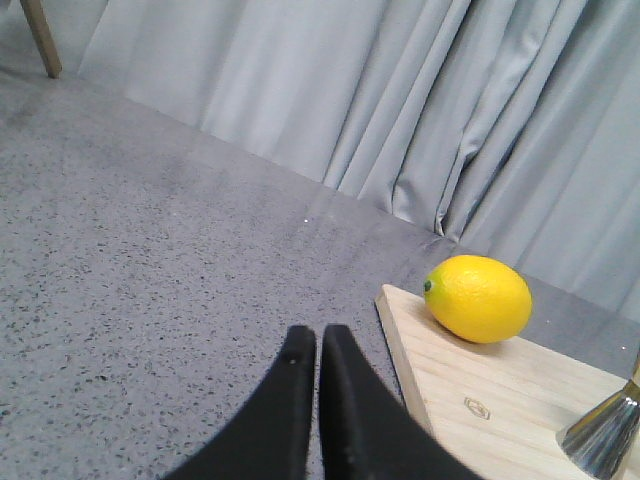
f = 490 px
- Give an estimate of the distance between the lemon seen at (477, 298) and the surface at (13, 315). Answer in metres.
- About 0.286 metres.
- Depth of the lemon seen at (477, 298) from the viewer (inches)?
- About 14.1 inches.
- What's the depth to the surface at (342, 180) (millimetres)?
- About 744 millimetres.
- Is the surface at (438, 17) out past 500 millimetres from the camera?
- Yes.
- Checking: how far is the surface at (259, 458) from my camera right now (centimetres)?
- About 6.5 centimetres.
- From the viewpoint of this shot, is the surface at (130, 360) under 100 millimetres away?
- No.
